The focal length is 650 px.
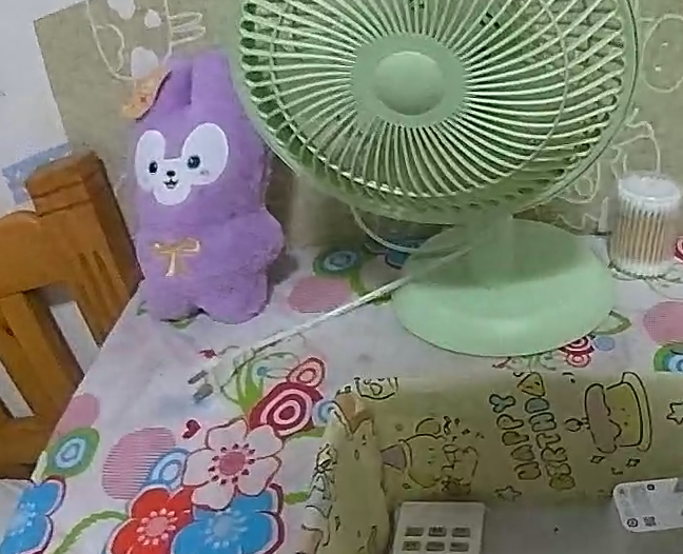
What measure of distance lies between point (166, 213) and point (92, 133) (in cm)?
16.4

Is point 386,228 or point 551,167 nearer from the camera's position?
point 551,167

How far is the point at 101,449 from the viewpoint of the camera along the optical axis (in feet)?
1.510

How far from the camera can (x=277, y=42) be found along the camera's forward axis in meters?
0.336

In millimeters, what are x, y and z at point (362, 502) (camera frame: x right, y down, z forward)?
(8, 107, 295)

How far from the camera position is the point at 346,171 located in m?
0.379

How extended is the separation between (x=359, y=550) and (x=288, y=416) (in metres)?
0.171

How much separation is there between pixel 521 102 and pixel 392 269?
11.19 inches

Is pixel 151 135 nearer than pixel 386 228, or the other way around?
pixel 151 135

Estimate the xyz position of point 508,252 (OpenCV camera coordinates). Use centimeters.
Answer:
(12.6, -2.1, 48.8)

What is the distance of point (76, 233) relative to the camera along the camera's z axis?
0.616 meters

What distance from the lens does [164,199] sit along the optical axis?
526 millimetres

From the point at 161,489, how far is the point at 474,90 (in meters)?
0.314

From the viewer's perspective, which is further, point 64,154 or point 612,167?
point 64,154

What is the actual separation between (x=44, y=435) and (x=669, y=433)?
78.8cm

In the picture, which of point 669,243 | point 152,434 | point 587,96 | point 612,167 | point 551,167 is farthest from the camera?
point 612,167

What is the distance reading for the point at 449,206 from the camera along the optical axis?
0.391m

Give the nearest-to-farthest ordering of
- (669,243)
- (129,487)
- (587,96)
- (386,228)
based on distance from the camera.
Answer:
(587,96)
(129,487)
(669,243)
(386,228)

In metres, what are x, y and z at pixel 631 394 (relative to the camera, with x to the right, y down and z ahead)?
(0.135, 0.052, 0.278)

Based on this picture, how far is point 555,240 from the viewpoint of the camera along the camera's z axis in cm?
52.9

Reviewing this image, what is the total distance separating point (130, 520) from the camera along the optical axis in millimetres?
395

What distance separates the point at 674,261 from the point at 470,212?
247 millimetres

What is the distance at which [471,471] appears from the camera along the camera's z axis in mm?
315
